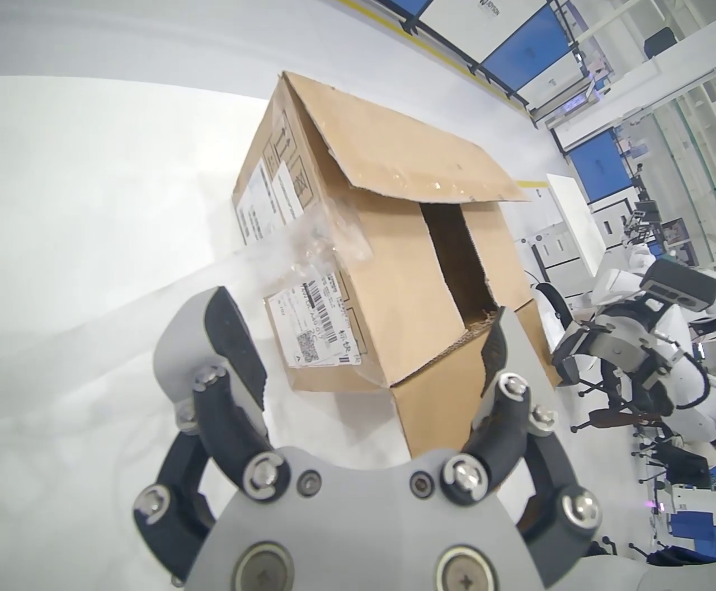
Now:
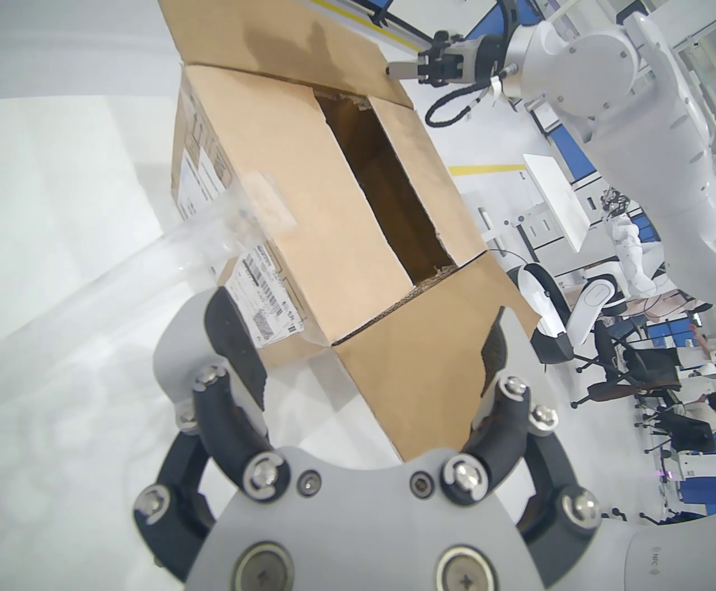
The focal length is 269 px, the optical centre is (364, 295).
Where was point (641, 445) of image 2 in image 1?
[636, 474]
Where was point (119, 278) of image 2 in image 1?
[164, 284]
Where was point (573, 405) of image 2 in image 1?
[572, 429]
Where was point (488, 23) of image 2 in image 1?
[514, 41]
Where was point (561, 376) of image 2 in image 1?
[563, 399]
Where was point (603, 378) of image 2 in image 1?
[605, 405]
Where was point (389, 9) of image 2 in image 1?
[421, 18]
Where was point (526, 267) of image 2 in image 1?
[537, 287]
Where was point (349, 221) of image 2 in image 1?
[411, 248]
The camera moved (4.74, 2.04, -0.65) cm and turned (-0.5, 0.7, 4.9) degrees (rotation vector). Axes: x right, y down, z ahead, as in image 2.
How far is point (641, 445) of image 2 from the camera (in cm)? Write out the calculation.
In image 1: (636, 474)
Lens distortion: too large to triangulate
Depth by eye ≈ 303.7 cm
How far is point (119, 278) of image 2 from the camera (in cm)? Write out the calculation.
In image 1: (164, 284)
Lens distortion: too large to triangulate
Depth by eye ≈ 25.2 cm
